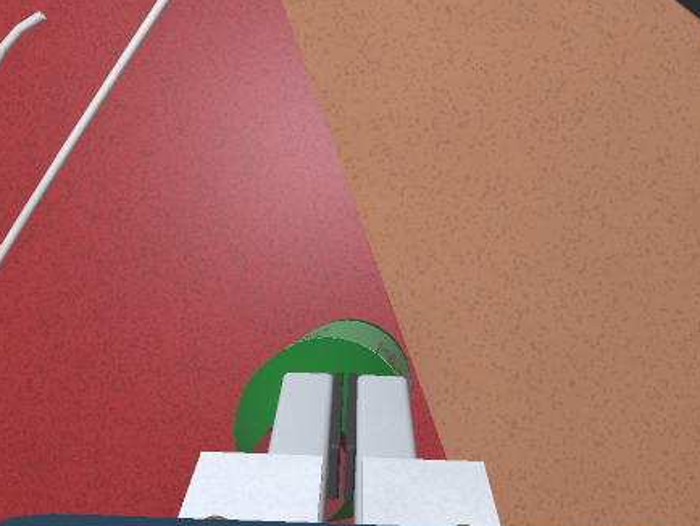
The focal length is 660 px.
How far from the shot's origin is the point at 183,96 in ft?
1.214

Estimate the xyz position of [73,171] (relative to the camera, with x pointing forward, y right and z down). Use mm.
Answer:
(375, -157, -52)

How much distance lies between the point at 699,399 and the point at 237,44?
1.031 feet

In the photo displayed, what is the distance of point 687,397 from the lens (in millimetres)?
345

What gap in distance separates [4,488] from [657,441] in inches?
14.19

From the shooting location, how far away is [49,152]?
37.6 cm

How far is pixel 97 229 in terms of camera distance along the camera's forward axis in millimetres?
373

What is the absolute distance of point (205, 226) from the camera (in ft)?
1.207

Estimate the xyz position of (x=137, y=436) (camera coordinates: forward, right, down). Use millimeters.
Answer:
(370, -118, 97)

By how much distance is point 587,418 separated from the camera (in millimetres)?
349

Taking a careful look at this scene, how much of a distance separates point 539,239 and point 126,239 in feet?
0.750

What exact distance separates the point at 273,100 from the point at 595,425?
0.248 m

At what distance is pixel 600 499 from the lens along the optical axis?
348mm

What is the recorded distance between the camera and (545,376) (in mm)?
351

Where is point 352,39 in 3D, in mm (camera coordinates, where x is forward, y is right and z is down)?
(363, 1, -124)

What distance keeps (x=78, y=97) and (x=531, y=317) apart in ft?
0.924

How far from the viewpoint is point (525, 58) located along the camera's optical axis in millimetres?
354
